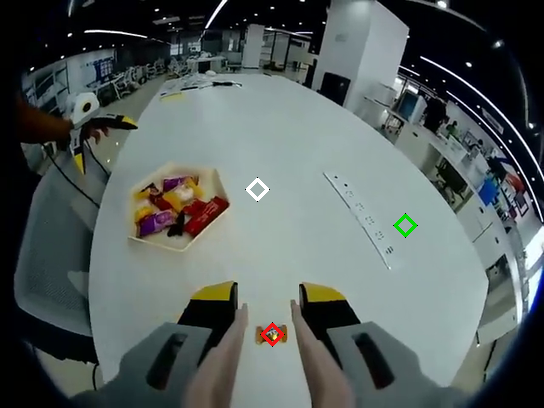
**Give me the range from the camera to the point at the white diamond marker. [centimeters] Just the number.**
37.7

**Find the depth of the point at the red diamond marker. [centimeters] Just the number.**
19.7

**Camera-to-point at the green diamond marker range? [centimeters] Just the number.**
37.3

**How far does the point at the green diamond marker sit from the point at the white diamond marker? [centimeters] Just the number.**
39.3

